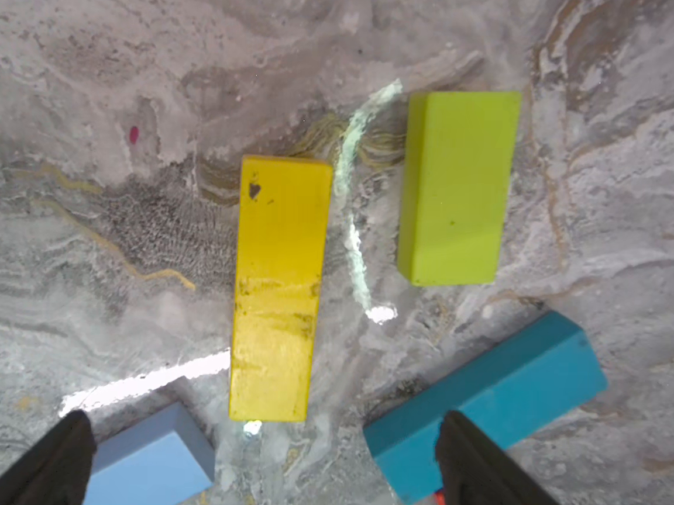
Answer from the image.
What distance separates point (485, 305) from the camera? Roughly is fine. 17 cm
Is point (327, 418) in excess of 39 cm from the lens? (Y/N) N
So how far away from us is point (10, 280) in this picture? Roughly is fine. 12 cm
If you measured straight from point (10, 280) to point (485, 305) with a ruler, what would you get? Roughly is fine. 18 cm
